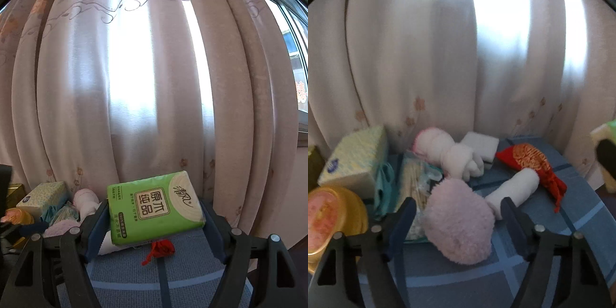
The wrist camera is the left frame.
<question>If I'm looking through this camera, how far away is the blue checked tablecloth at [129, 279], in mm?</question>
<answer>132 mm</answer>
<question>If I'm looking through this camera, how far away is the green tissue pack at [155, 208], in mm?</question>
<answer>95 mm</answer>
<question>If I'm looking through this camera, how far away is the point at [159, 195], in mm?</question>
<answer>102 mm</answer>
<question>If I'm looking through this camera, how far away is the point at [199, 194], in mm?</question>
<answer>332 mm</answer>
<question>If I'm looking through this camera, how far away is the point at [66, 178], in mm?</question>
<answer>314 mm</answer>
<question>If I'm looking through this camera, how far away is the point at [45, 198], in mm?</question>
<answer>237 mm</answer>
